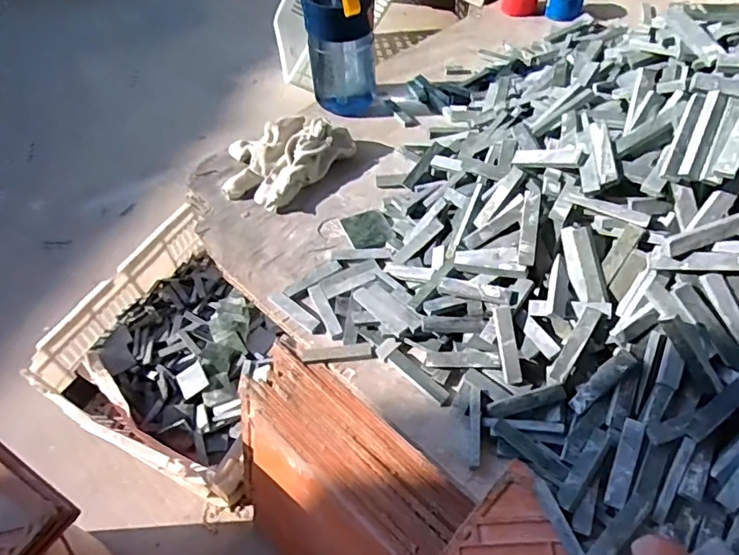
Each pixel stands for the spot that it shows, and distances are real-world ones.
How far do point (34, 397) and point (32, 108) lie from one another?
665mm

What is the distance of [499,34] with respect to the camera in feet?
2.573

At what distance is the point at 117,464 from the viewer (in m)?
0.834

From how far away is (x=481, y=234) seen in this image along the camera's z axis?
0.467 m

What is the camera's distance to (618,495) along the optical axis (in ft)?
1.234

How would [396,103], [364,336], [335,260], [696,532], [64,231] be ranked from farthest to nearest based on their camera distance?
1. [64,231]
2. [396,103]
3. [335,260]
4. [364,336]
5. [696,532]

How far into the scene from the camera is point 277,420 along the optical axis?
2.069ft

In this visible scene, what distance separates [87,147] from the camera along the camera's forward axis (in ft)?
4.106

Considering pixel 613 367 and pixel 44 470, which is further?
pixel 44 470

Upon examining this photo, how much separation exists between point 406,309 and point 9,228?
0.923 meters

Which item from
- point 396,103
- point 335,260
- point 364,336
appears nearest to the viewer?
point 364,336

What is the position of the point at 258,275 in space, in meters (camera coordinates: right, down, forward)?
(-0.111, -0.002, 0.530)

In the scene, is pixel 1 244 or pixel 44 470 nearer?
pixel 44 470

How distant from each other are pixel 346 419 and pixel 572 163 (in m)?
0.382

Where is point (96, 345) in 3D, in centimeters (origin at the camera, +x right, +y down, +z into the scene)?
(-43.9, 10.9, 85.2)

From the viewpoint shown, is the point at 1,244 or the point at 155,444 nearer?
the point at 155,444

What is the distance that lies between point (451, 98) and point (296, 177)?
244mm

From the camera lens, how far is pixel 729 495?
1.163ft

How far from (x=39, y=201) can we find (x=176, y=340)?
455 millimetres

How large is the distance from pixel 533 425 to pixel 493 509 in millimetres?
71

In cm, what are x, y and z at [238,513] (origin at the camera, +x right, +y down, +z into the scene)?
(-20.5, 37.0, 83.0)

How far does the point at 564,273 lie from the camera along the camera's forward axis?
432mm

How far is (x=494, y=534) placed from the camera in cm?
38.7
